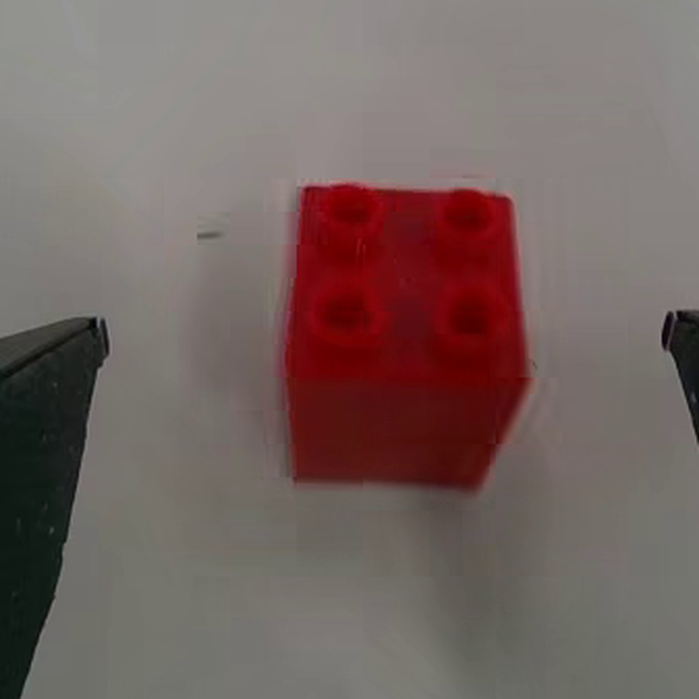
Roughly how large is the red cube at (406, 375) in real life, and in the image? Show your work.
Physical size ≈ 4.3 cm
Endpoints: (402, 482), (413, 191)
Size in pixels = sqrt((413 - 402)^2 + (482 - 191)^2) = 291 px
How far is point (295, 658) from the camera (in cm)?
11.2
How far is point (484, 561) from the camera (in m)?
0.12
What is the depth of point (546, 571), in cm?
11.6
